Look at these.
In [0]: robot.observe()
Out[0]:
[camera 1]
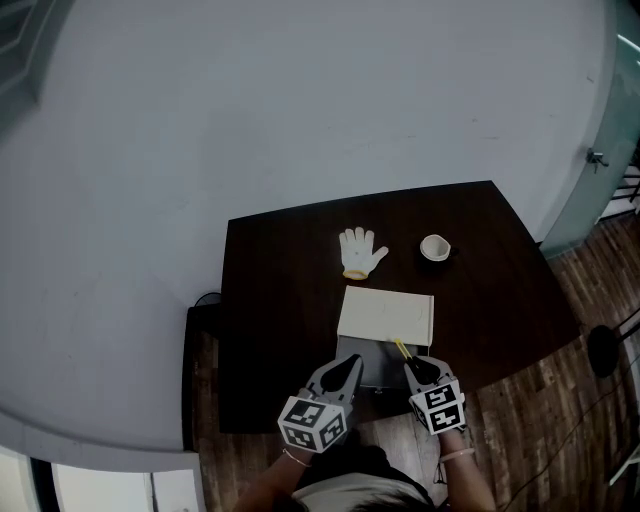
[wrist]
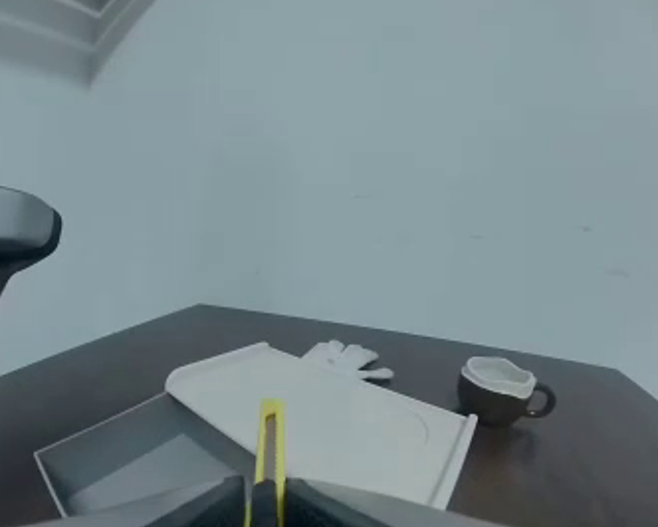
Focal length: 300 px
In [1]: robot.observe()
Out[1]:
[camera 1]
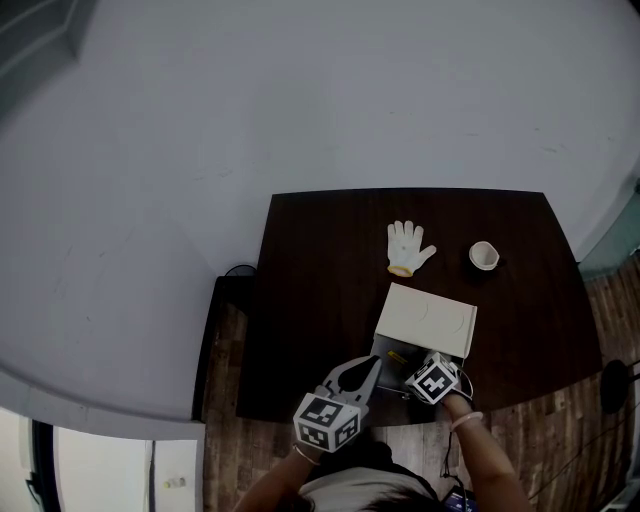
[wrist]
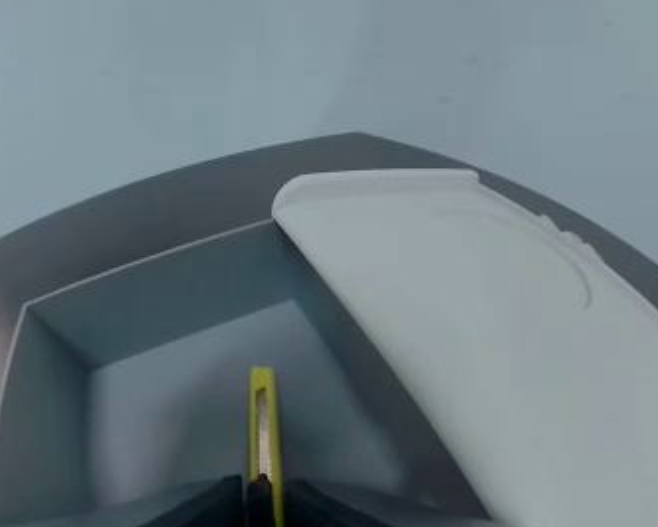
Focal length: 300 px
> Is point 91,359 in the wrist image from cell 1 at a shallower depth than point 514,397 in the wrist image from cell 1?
No
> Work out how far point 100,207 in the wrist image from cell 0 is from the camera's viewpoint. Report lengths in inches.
Roughly 38.6 inches
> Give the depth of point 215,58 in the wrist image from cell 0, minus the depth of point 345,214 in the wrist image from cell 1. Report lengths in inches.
27.2 inches
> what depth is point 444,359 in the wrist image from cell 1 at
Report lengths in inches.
Roughly 3.3 inches
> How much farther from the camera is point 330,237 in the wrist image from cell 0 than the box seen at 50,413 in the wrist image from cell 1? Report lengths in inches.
28.6 inches
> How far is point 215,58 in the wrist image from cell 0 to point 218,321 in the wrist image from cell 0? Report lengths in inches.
Roughly 32.1 inches
